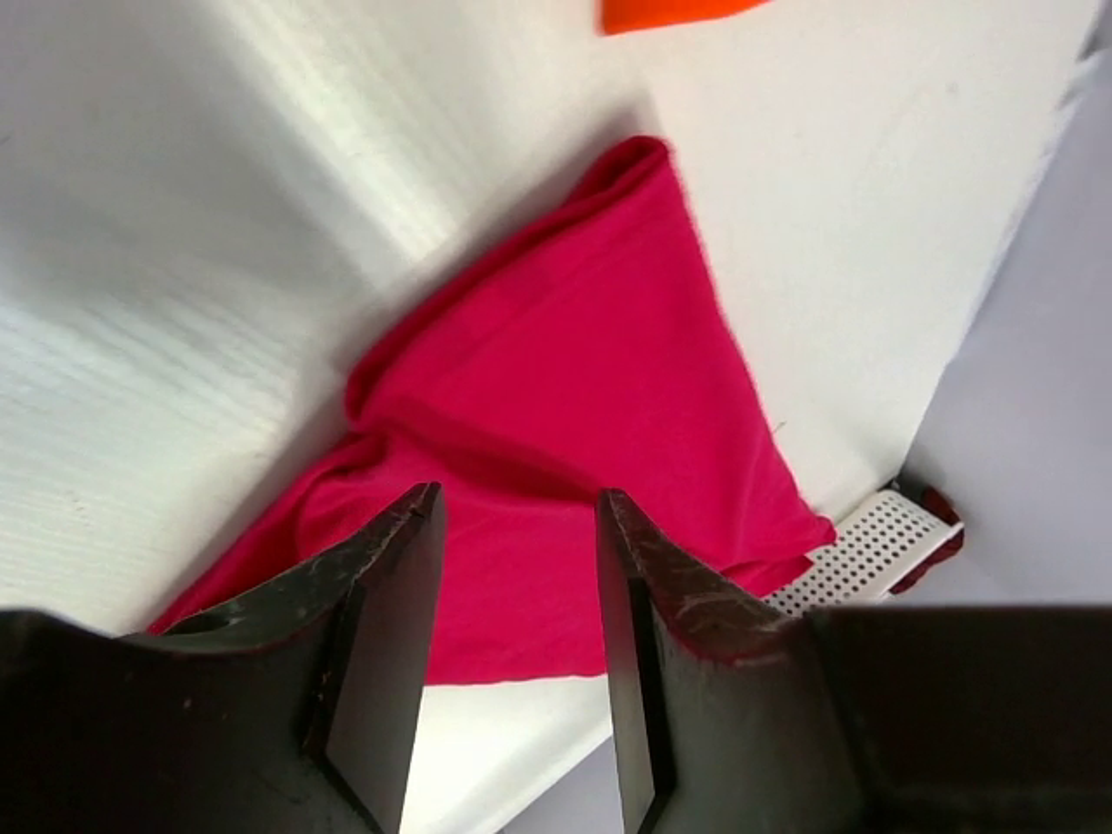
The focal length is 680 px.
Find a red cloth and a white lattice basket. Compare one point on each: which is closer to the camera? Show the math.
Red cloth: at (574, 369), depth: about 21.3 cm
White lattice basket: at (890, 534), depth: about 74.9 cm
Compare the depths: 21.3 < 74.9
Closer: red cloth
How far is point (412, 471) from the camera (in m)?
0.19
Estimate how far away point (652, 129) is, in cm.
16.7
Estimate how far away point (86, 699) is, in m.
0.04
